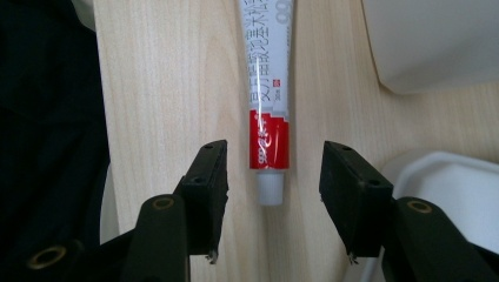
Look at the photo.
**Question:** Tell me the distance from the viewpoint to the tube.
A) 270 millimetres B) 546 millimetres C) 133 millimetres
**Answer:** C)

**Question:** For my lab report, what is the width of the white lid? Roughly is fine.
**Answer:** 12 millimetres

**Question:** Let me know the depth of the white lid.
A) 272 millimetres B) 128 millimetres C) 579 millimetres D) 1231 millimetres
**Answer:** B)

